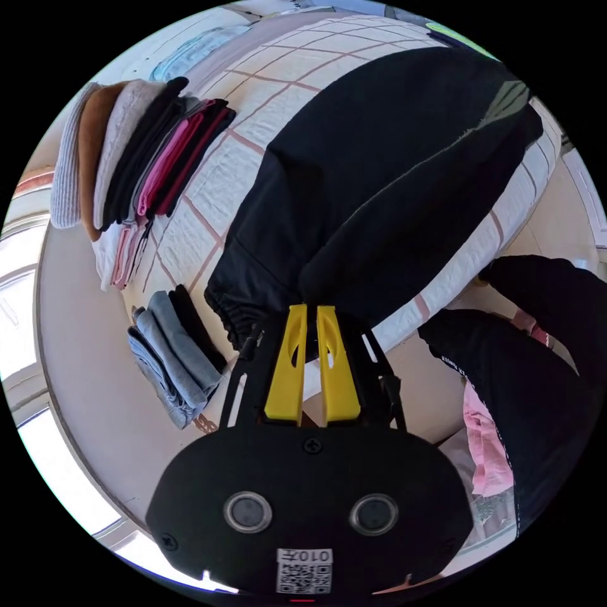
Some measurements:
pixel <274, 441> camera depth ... 4.7 cm
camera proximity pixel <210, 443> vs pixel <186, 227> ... pixel <210, 443>
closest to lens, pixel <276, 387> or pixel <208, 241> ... pixel <276, 387>
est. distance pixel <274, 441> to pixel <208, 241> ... 34.8 cm
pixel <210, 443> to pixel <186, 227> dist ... 41.2 cm
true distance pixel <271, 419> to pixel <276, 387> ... 1.4 cm
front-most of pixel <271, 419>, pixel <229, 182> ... pixel <271, 419>
